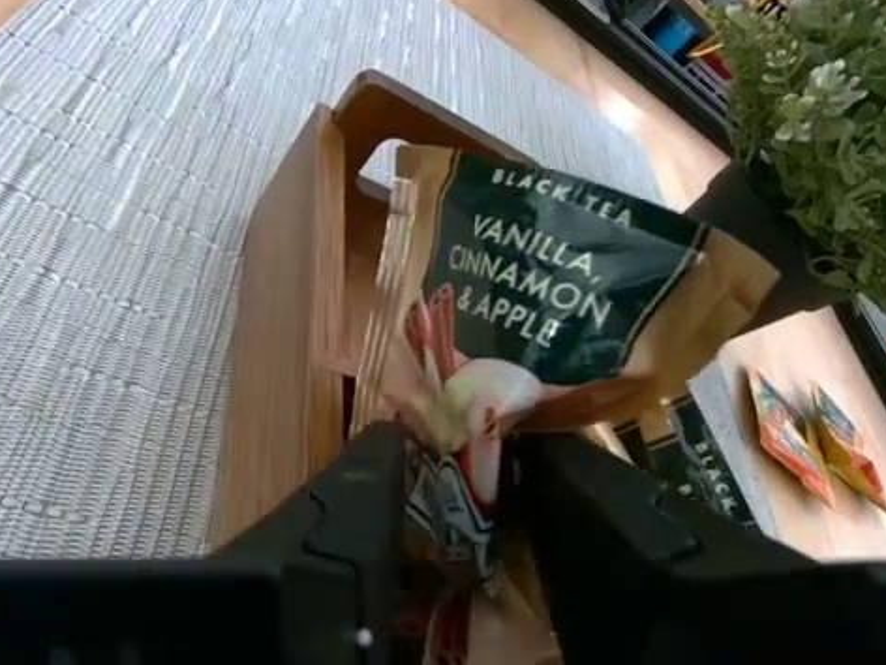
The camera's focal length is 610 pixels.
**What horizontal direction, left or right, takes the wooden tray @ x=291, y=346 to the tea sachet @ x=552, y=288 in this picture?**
right

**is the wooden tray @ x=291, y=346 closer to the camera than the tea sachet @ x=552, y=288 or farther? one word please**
farther

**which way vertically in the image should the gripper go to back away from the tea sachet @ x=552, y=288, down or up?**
down

